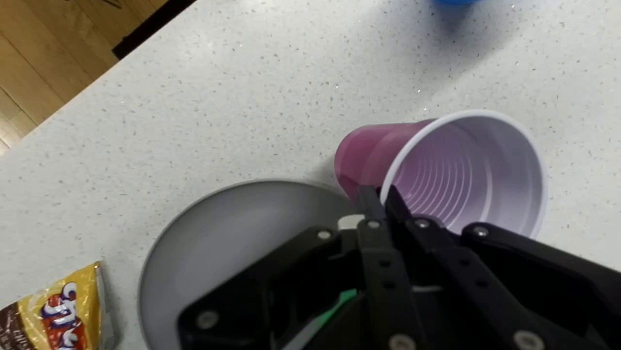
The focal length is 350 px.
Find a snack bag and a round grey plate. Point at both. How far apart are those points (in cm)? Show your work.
Snack bag: pixel (57, 320), depth ≈ 33.3 cm
Round grey plate: pixel (231, 227), depth ≈ 34.2 cm
Difference in the image plane ≈ 18.3 cm
Depth difference = 34.2 − 33.3 = 0.9 cm
Distance = √(difference in the image plane² + depth difference²) = √(18.3² + 0.9²) = 18.3 cm
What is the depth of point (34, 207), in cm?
32.6
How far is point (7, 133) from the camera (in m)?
1.119
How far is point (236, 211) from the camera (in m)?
0.337
